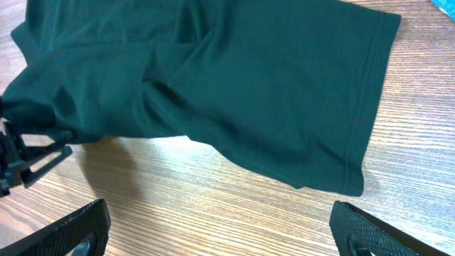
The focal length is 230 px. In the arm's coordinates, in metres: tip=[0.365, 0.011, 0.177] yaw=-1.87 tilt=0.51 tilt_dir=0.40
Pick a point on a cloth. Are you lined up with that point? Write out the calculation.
Cloth: at (250, 75)
Spot straight below the gripper: (279, 151)
Error right in the image ≈ -0.036 m
Error up in the image ≈ 0.089 m
Image right, in the arm's axes = (cos(yaw), sin(yaw)) = (cos(-1.87), sin(-1.87)) = (-0.295, -0.956)
Image up, in the arm's axes = (-sin(yaw), cos(yaw)) = (0.956, -0.295)
Move = error right * image right + error up * image up = -0.036 * (-0.295, -0.956) + 0.089 * (0.956, -0.295) = (0.096, 0.008) m
Target = tip + move = (0.365, 0.011) + (0.096, 0.008) = (0.461, 0.019) m
Distance to move = sqrt(0.096^2 + 0.008^2) = 0.096 m
Lined up (within 0.02 m)? 0.096 >= 0.02, so no
